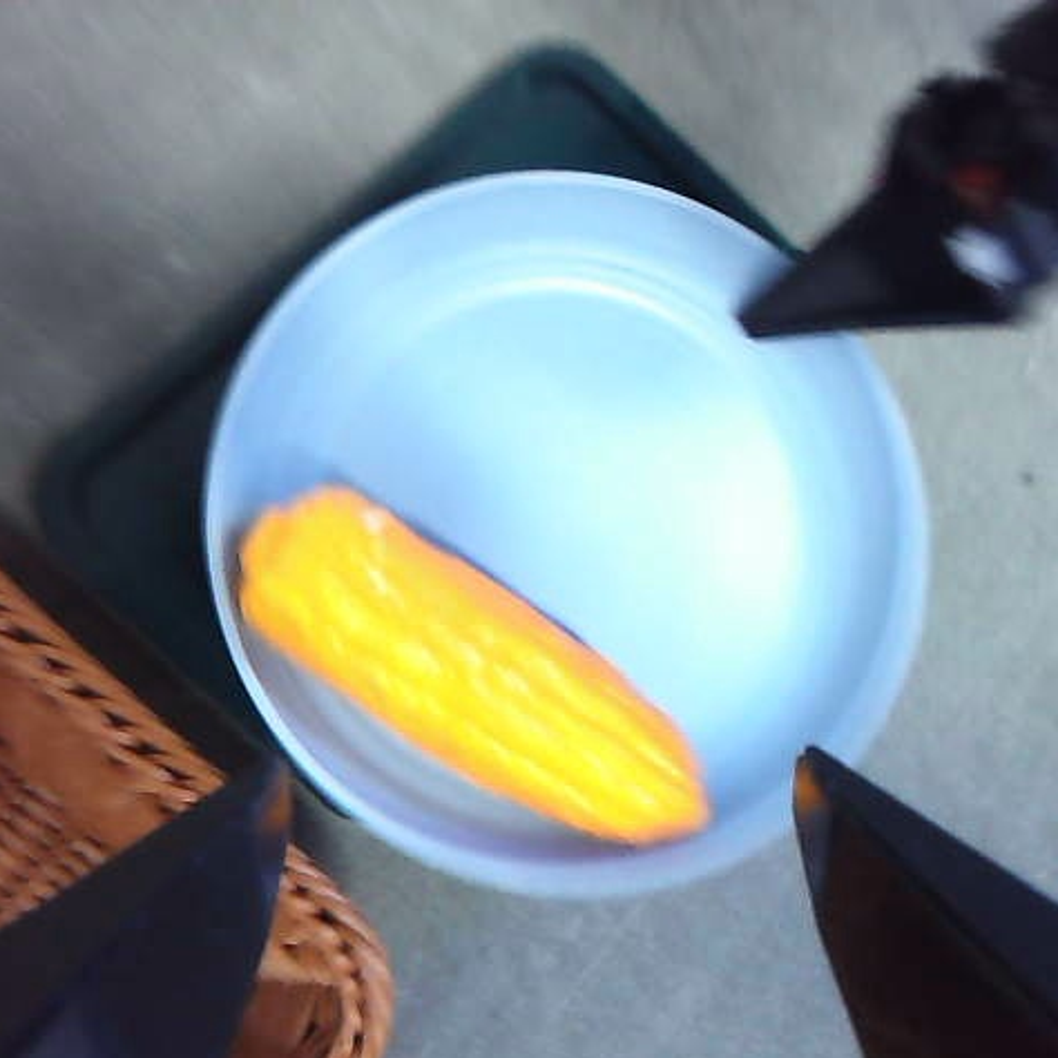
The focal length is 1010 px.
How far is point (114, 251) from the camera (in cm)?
35.3
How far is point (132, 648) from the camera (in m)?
0.323
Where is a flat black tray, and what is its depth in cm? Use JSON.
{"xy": [106, 494], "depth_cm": 33.1}
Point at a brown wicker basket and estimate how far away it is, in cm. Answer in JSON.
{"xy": [5, 697], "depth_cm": 28.1}
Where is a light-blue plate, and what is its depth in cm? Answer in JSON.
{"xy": [708, 447], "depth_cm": 34.3}
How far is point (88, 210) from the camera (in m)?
0.354
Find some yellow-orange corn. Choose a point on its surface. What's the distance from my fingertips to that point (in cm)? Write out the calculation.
Where the fingertips would meet: pixel (554, 780), depth ≈ 12.3 cm
Yellow-orange corn: pixel (465, 664), depth ≈ 28.0 cm
Ahead = object depth - fingertip depth = 28.0 - 12.3 = 15.7 cm
Right of the fingertips ≈ -2.3 cm
Down from the fingertips ≈ 0.6 cm
Distance = √(ahead² + right² + down²) = √(15.7² + (-2.3)² + 0.6²) = 15.9 cm
